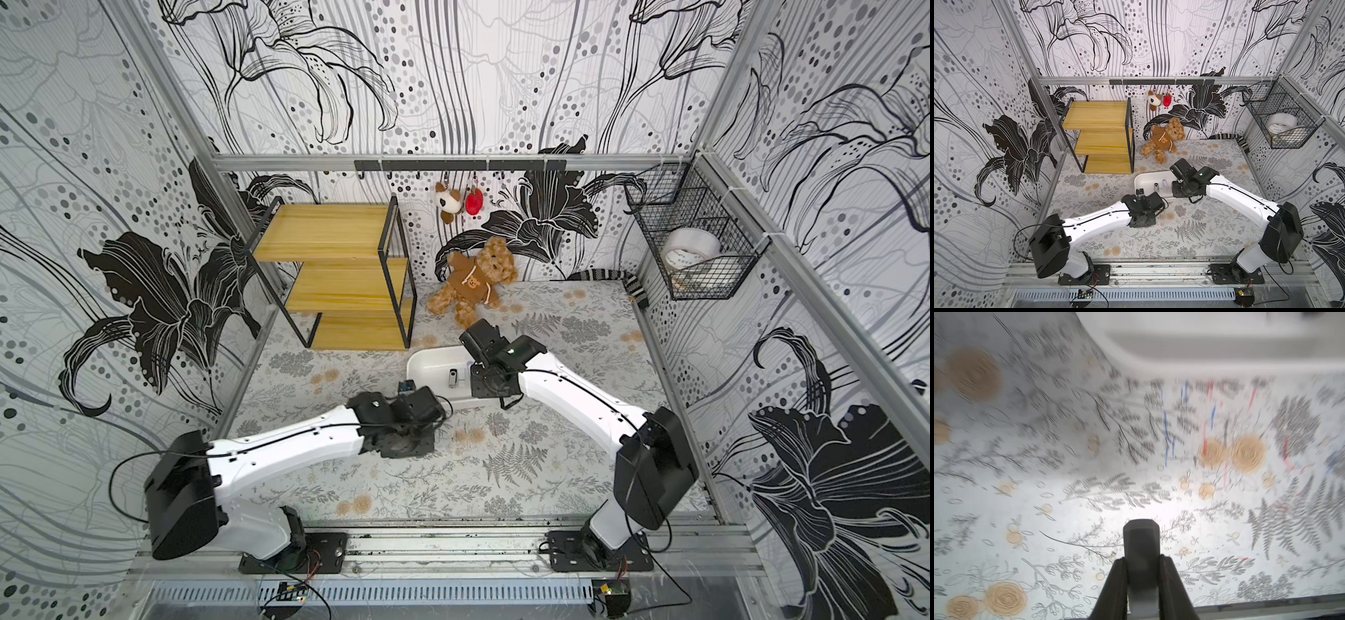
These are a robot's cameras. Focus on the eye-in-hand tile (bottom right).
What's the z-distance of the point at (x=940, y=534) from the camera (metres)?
Around 0.157 metres
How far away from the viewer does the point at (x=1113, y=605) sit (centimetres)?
Around 6.2 centimetres
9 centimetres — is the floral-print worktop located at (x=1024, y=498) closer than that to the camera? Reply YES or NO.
NO
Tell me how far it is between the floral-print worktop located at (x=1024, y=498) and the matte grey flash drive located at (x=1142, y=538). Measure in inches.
Around 5.2 inches
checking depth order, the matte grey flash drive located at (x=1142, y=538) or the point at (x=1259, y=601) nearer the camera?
The matte grey flash drive located at (x=1142, y=538)
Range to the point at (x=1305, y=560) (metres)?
Around 0.224 metres
